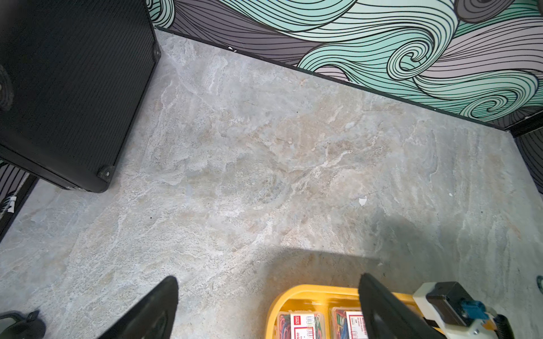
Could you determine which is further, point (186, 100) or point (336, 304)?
point (186, 100)

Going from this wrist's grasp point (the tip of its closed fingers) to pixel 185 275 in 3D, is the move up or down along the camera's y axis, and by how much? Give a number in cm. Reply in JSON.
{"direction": "down", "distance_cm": 9.0}

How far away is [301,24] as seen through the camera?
448mm

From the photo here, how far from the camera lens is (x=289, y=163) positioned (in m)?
0.386

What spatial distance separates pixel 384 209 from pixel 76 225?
0.531 metres

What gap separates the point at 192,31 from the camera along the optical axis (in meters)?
0.476

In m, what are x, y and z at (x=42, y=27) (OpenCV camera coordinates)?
(-0.199, -0.121, 0.168)

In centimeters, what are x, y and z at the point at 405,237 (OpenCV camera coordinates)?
(27.5, 12.1, 38.0)

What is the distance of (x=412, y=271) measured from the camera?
0.357 metres

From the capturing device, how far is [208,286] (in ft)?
0.916

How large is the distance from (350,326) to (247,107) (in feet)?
1.327

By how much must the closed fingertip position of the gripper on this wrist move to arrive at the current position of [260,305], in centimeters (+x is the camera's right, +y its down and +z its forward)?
(-1.2, 13.5, 18.9)

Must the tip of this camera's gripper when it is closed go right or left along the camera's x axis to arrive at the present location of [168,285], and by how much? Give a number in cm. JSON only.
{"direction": "left", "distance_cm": 4.5}

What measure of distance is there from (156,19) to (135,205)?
1.414 ft

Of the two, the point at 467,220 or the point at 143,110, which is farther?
the point at 467,220

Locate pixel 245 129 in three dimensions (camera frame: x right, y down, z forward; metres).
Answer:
(-0.047, -0.083, 0.393)

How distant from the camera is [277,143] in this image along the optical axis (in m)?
0.398

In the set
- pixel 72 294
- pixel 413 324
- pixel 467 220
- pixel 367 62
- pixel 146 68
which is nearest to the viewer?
pixel 413 324

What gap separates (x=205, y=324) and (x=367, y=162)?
0.416m

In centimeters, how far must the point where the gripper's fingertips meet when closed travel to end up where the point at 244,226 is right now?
23.3

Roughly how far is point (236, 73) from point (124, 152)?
0.279m

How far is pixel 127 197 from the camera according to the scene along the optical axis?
11.81 inches

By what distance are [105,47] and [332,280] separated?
0.459m

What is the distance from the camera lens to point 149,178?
318 mm

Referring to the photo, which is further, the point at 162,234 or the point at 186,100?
the point at 186,100

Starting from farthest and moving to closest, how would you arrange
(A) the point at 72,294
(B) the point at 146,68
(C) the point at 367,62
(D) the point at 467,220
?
(C) the point at 367,62 > (D) the point at 467,220 > (B) the point at 146,68 > (A) the point at 72,294

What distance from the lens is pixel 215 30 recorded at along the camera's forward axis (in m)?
0.472
